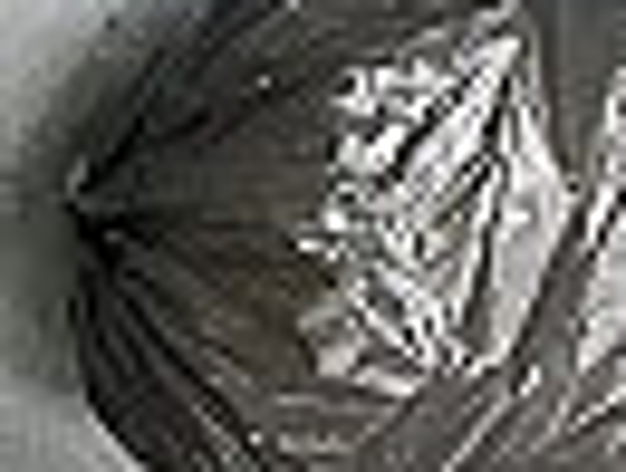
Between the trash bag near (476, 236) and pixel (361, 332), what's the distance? about 5.5 centimetres
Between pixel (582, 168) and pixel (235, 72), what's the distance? about 13.4 centimetres
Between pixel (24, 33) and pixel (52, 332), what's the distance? about 15.1 centimetres
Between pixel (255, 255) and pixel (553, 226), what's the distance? about 11.3 centimetres
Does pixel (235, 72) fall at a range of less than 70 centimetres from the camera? yes
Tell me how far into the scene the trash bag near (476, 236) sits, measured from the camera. about 31.1 centimetres
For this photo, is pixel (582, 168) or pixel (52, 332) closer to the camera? pixel (582, 168)
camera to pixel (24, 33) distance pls about 42.9 centimetres
